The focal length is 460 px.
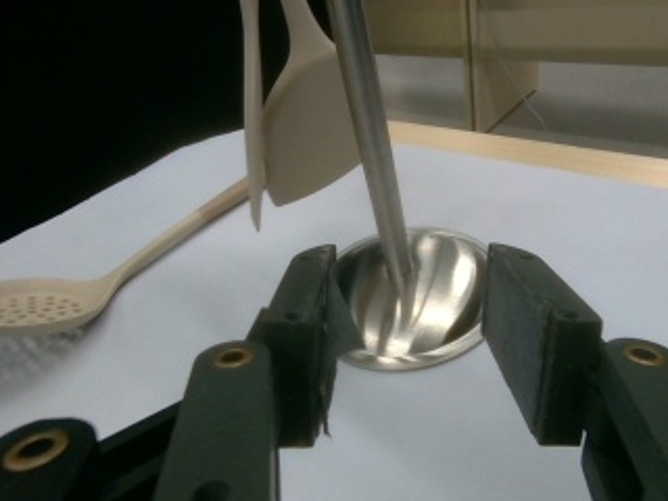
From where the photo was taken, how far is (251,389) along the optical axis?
0.065 meters

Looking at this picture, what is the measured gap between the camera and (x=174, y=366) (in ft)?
1.070

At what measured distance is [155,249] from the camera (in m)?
0.435

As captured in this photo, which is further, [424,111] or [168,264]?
[424,111]

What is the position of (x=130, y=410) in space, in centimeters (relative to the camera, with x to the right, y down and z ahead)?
(-13.1, 10.4, 30.5)

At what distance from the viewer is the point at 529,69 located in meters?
1.940

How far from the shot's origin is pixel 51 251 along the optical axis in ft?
1.622

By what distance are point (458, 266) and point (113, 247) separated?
345 millimetres

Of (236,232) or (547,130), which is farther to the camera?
(547,130)

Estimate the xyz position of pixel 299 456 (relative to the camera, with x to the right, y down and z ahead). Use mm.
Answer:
(-18, 113, 250)

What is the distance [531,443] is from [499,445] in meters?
0.016

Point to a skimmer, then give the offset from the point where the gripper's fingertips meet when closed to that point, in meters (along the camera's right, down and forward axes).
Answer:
(24,307), offset (-0.259, 0.038, 0.262)

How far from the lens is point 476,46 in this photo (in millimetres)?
1607

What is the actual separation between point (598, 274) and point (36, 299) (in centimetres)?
43.3

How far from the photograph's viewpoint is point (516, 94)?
6.231ft

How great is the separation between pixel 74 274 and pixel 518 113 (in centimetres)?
192.2

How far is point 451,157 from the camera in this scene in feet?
1.527

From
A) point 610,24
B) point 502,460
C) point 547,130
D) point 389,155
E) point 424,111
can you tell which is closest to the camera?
point 502,460
